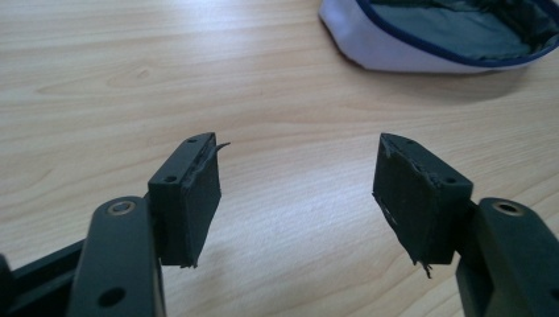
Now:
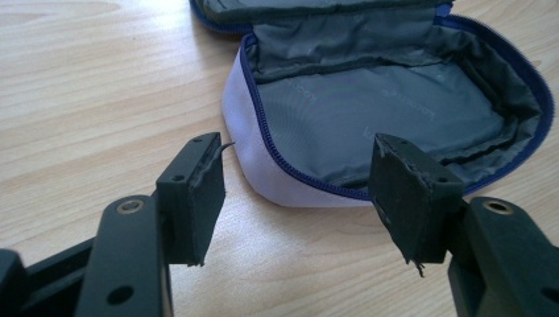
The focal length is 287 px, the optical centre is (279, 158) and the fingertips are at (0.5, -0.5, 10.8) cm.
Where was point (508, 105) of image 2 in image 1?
[534, 36]
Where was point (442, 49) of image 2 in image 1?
[480, 2]
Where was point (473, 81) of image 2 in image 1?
[505, 23]
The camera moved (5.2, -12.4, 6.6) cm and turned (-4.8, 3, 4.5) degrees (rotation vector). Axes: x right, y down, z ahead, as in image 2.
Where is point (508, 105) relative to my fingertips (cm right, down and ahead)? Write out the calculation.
Same point in image 1: (534, 36)
Lens distortion: small
Without the rotation = (534, 36) rotated by (4.8, -3, -4.5) degrees = (507, -7)
Shift in y = -7 - 105 = -112 px
Pixels from centre = -7 - 158 = -165 px
Depth = (focal length * move down - pixels from centre * move ahead) / shift = (287 * (-12.4) - (-165) * 6.6) / (-112) = (-3558.8 - (-1089)) / (-112) = -2469.8 / (-112) = 22.1 cm
Right of the camera ~ 17.8 cm
Down from the camera ~ -4.2 cm
From the fingertips = (right, down, depth) - fingertips = (17.8, -4.2, 22.1) - (0.5, -0.5, 10.8) = (17.3, -3.7, 11.3) cm
Would closing now pinch that exact spot? no
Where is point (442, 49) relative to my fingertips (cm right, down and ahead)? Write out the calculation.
Same point in image 1: (480, 2)
Lens distortion: small
Without the rotation = (480, 2) rotated by (4.8, -3, -4.5) degrees = (454, -40)
Shift in y = -40 - 49 = -89 px
Pixels from centre = -40 - 158 = -198 px
Depth = (focal length * move down - pixels from centre * move ahead) / shift = (287 * (-12.4) - (-198) * 6.6) / (-89) = (-3558.8 - (-1306.8)) / (-89) = -2252 / (-89) = 25.3 cm
Right of the camera ~ 14.5 cm
Down from the camera ~ -9.7 cm
From the fingertips = (right, down, depth) - fingertips = (14.5, -9.7, 25.3) - (0.5, -0.5, 10.8) = (14.0, -9.2, 14.5) cm
Would closing now pinch that exact spot? no
